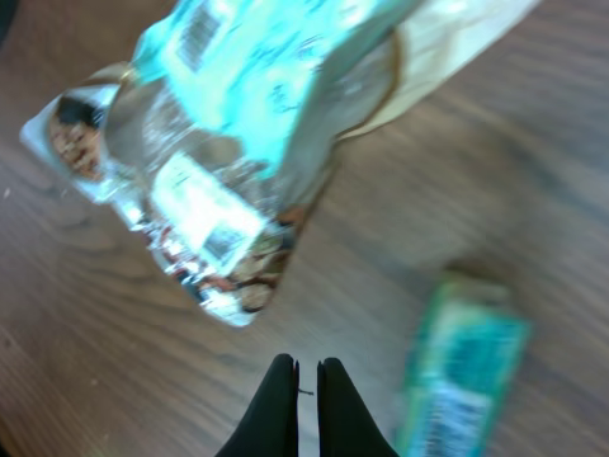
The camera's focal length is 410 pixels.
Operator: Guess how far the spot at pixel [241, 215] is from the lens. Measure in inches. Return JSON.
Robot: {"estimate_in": 7.0}
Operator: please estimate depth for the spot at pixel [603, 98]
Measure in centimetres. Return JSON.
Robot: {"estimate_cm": 14.6}
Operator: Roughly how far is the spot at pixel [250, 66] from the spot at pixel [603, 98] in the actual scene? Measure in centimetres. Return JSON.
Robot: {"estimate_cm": 12.9}
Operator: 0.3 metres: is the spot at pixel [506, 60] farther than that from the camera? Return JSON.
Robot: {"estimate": false}
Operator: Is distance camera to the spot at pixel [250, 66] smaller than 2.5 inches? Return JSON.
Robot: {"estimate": false}
